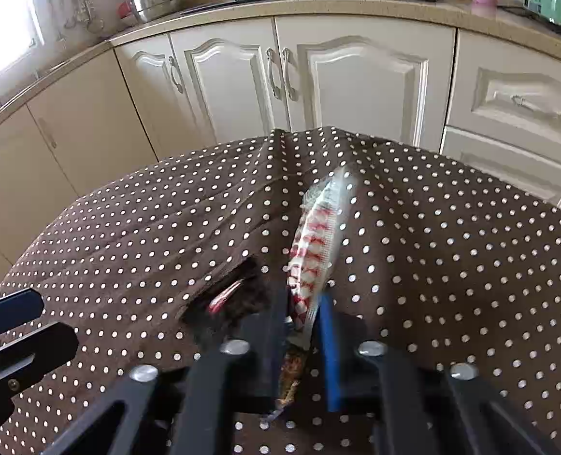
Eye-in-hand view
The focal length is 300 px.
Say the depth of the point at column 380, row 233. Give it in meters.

approximately 0.158 m

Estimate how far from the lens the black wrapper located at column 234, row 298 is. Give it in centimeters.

approximately 15.1 cm

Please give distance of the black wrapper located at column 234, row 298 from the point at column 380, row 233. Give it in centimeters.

approximately 8.6 cm

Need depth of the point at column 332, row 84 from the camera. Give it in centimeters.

approximately 63.0 cm

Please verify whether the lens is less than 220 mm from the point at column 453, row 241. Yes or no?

yes

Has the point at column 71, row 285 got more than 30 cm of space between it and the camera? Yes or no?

no

